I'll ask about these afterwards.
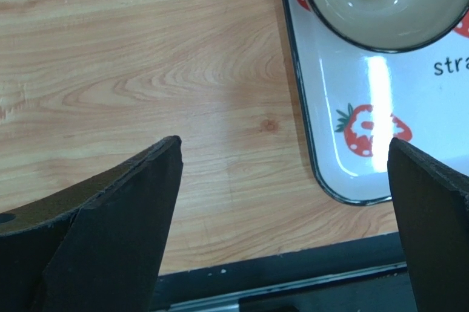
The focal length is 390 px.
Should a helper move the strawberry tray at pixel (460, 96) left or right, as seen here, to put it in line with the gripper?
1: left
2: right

1

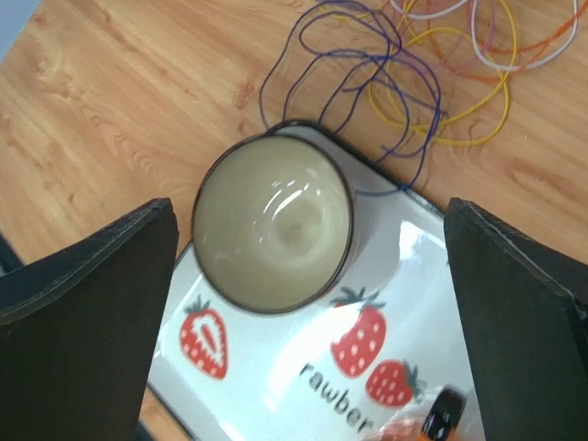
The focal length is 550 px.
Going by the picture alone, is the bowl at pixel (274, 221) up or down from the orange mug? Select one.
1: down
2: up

2

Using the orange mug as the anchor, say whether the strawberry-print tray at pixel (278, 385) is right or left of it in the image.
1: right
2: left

2

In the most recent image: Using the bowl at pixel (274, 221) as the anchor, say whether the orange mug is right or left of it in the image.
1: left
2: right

2

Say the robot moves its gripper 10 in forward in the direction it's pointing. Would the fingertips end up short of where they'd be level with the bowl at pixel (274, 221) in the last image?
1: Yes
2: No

2

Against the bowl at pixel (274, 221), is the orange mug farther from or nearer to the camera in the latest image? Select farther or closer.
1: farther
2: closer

2

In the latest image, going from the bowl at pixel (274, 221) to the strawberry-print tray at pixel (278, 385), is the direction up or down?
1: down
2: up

1

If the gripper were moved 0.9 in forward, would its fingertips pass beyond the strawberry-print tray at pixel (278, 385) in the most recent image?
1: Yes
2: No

2

